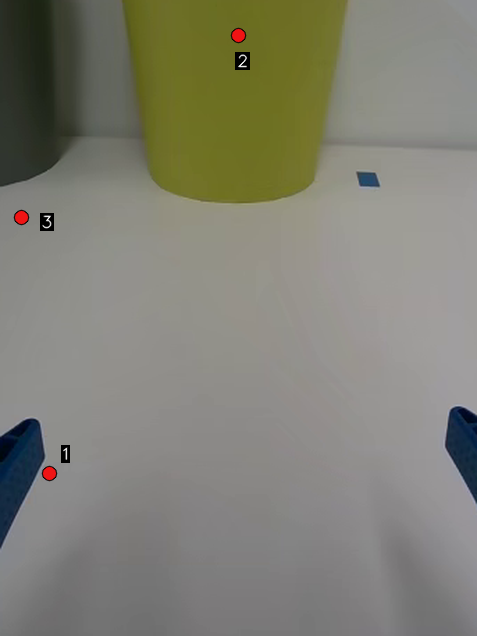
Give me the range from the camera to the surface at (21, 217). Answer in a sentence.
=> The surface at (21, 217) has a depth from the camera of 16.6 inches.
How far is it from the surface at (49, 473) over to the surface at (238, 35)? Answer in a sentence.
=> The direct distance between the surface at (49, 473) and the surface at (238, 35) works out to 12.1 inches.
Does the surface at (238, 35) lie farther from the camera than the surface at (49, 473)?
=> Yes
